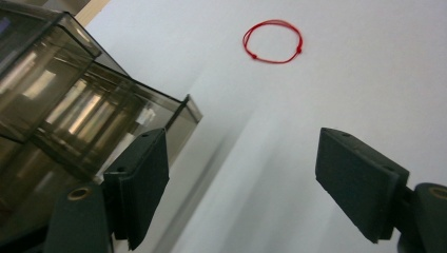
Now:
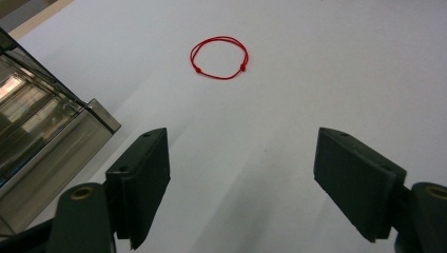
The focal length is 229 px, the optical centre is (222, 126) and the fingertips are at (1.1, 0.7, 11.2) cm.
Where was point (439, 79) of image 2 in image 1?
out of view
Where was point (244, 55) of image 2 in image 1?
[298, 37]
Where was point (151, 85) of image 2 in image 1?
[210, 75]
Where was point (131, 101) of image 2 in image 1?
[193, 92]
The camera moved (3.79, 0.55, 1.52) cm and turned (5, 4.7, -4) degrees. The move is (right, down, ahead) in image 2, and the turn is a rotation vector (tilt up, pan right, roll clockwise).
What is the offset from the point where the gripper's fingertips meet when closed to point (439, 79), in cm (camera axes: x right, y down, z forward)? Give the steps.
In image 1: out of view, so can't triangulate
Depth ≈ 16.6 cm
Right of the camera ≈ 15.9 cm
Down from the camera ≈ -3.4 cm
Offset = (right, down, depth) - fingertips = (15.9, -3.4, 16.6) - (1.1, 0.7, 11.2) = (14.8, -4.1, 5.4) cm
Between the fingers? no
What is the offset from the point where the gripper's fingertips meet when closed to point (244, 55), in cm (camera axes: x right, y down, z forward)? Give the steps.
In image 1: (298, 37)
Lens distortion: small
With the camera's turn undone = (298, 37) rotated by (-5, -4.7, 4) degrees = (281, 66)
Parallax in x = 281 - 244 = 37 px
Pixels from centre = 281 - 222 = 59 px
Depth = (focal length · move right - pixels from centre · move ahead) / parallax = (229 · 3.79 - 59 · 1.52) / 37 = (867.91 - 89.68) / 37 = 778.23 / 37 = 21.0 cm
Right of the camera = (x - centre x) · depth / focal length = (244 - 222) · 21.0 / 229 = 2.0 cm
Down from the camera = (y - centre y) · depth / focal length = (55 - 126) · 21.0 / 229 = -6.5 cm
Offset = (right, down, depth) - fingertips = (2.0, -6.5, 21.0) - (1.1, 0.7, 11.2) = (0.9, -7.2, 9.8) cm
Between the fingers? no
